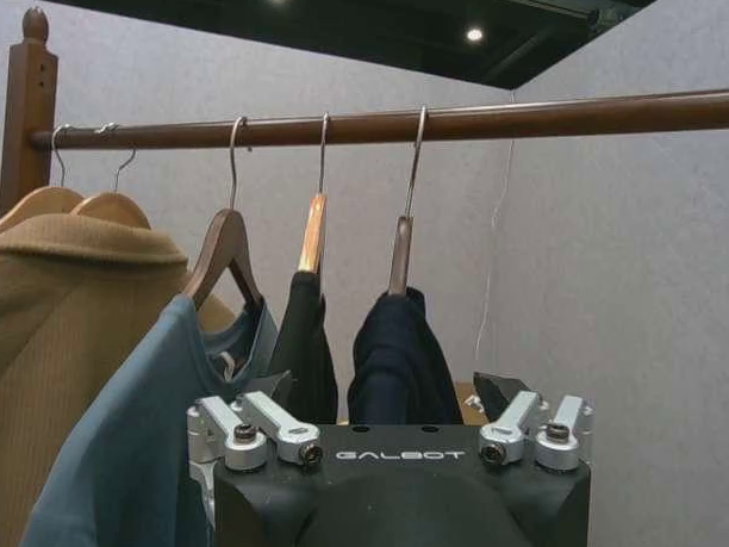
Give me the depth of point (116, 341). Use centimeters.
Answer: Maybe 45.2 centimeters.
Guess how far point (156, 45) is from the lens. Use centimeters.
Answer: Point (156, 45) sits about 192.2 centimeters away.
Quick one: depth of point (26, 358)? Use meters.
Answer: It's 0.399 meters away.
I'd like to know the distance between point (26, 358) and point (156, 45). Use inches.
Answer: 75.6 inches
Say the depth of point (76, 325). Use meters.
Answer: 0.422 meters, roughly.
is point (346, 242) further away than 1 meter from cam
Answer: Yes.
